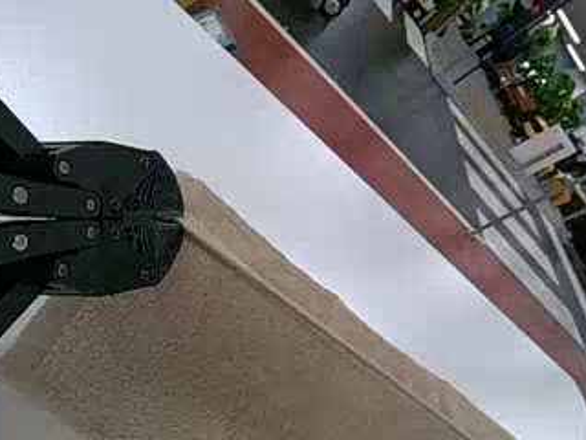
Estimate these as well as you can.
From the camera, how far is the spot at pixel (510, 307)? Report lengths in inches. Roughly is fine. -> 132
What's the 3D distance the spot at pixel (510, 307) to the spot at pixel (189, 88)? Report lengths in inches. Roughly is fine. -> 144
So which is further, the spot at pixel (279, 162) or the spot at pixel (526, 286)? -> spot at pixel (526, 286)
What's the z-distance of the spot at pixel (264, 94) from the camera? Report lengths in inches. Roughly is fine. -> 20
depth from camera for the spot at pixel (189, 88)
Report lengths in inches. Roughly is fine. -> 16
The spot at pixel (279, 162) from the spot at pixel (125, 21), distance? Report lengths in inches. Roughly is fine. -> 8
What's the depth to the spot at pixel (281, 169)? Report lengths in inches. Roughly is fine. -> 18
